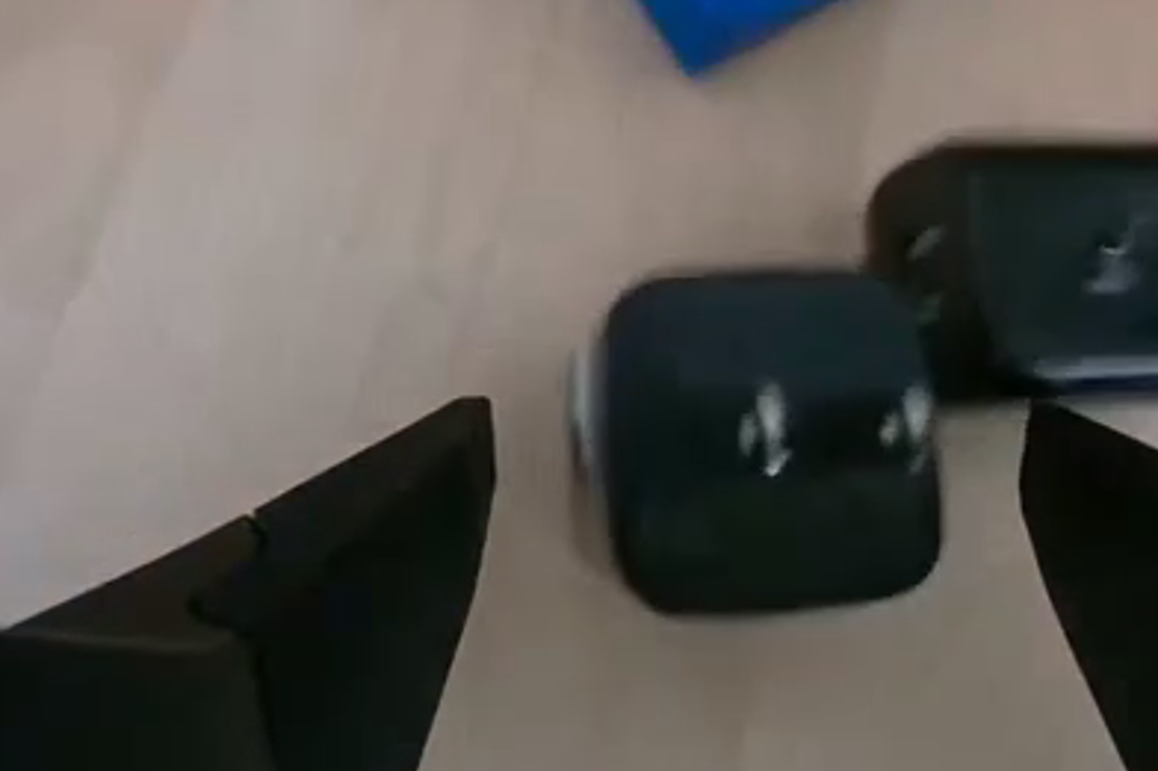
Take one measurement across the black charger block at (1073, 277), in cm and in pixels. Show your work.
Physical size ≈ 2.9 cm
Opposite edges: (1070, 143), (1076, 394)
Size in pixels = sqrt((1076 - 1070)^2 + (394 - 143)^2) = 251 px
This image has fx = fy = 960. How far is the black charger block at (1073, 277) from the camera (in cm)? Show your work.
Distance from the camera = focal length * physical size / size in pixels = 960 * 2.9 / 251 = 11.1 cm
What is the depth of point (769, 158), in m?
0.14
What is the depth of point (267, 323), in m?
0.12
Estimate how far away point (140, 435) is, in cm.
11.4
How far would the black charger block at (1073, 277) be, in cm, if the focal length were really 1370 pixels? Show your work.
Distance from the camera = focal length * physical size / size in pixels = 1370 * 2.9 / 251 = 15.8 cm
